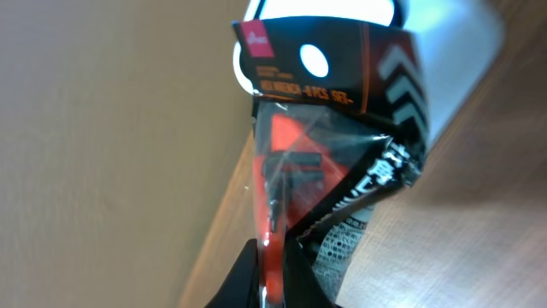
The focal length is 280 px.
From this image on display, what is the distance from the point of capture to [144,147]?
0.904 feet

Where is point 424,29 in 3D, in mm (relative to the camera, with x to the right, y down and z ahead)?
(69, -57, 126)

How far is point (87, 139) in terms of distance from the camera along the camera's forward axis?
241mm

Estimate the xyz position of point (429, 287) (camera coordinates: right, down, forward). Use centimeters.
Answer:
(9.8, 8.4, 17.3)

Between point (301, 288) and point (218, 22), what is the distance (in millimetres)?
245

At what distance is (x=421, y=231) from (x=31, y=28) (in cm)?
29.0

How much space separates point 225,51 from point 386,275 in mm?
235

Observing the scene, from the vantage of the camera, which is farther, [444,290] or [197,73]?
[197,73]

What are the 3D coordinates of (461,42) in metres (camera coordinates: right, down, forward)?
(0.090, -0.054, 0.132)

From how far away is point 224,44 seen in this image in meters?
0.262

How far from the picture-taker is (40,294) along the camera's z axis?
0.985 ft

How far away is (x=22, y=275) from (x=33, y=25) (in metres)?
0.246

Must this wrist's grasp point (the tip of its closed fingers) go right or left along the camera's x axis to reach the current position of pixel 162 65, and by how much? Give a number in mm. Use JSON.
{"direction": "left", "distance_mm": 97}

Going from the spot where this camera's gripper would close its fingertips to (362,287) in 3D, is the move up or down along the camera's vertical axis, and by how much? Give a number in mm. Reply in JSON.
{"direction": "down", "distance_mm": 65}

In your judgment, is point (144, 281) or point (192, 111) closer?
point (192, 111)

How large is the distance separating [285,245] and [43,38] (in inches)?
8.70

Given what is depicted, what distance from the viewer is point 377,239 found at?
0.655ft

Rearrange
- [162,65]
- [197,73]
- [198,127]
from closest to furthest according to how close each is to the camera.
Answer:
[162,65]
[197,73]
[198,127]

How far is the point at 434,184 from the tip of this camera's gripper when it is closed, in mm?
130

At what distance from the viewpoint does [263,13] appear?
0.166 metres

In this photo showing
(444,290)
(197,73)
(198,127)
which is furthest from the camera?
(198,127)

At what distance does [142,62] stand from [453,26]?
0.725 ft

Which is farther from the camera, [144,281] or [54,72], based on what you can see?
[144,281]

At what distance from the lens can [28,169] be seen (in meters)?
0.228

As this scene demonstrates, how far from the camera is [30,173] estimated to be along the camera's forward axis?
0.230 metres

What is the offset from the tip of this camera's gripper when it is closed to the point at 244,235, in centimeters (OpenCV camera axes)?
(-3.3, 5.9, 22.2)

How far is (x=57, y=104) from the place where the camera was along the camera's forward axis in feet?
0.704
